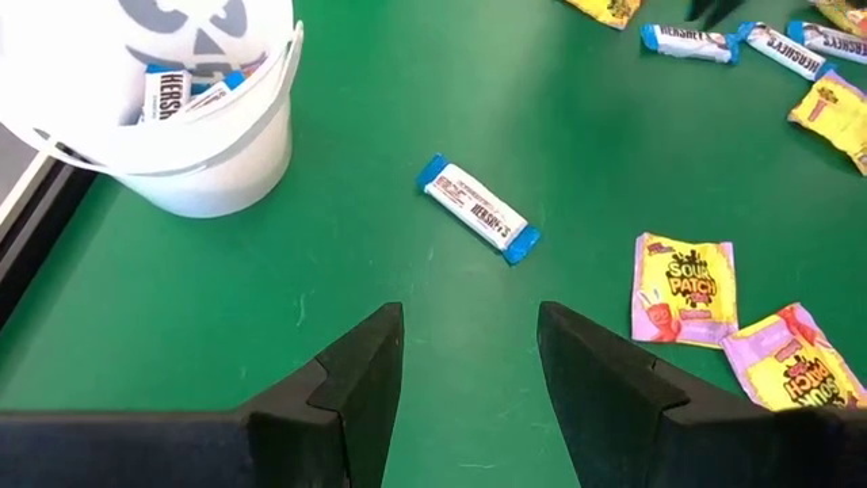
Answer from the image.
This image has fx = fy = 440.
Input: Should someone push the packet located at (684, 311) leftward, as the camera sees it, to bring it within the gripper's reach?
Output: Yes
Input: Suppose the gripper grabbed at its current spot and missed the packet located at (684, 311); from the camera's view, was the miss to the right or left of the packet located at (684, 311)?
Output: Left
